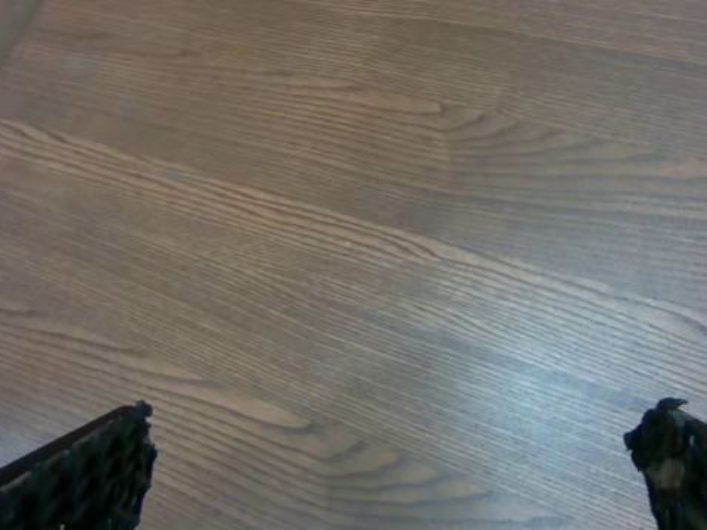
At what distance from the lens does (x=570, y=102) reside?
392 mm

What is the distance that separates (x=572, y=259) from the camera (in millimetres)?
353

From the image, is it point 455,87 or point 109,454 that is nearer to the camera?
point 109,454

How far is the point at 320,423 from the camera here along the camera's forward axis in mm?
354

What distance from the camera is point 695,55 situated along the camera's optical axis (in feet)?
1.256

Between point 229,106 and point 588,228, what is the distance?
0.337 m

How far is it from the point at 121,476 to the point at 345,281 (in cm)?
29.9

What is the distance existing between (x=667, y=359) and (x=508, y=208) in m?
0.157

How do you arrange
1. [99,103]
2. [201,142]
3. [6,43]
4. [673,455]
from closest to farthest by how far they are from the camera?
[673,455] < [201,142] < [99,103] < [6,43]

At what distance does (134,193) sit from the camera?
450 millimetres

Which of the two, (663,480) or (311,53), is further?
(311,53)

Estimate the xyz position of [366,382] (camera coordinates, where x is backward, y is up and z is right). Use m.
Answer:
(-0.357, -0.087, 0.010)

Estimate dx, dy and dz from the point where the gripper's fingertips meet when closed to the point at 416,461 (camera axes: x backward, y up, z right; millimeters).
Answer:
(-238, -104, 40)

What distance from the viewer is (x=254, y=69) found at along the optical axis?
0.467 m

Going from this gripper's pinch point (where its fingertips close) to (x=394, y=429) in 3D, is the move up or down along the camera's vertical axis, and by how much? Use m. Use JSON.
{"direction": "down", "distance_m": 0.084}

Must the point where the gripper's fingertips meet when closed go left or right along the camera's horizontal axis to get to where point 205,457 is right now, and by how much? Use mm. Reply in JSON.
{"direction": "left", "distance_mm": 115}

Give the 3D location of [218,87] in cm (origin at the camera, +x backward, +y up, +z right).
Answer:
(-46.8, 17.1, -12.9)

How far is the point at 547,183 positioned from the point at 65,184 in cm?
43.9

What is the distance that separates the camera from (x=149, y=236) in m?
0.433

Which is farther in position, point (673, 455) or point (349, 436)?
point (349, 436)

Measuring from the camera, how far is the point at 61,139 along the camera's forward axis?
19.21 inches

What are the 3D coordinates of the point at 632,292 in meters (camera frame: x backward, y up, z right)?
(-0.338, -0.020, 0.204)

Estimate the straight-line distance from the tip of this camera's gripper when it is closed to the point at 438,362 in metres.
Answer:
0.265

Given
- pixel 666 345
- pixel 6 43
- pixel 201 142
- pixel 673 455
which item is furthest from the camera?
pixel 6 43

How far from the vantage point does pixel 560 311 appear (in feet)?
1.128

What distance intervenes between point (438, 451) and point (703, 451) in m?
0.280

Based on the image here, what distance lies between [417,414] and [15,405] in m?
0.333
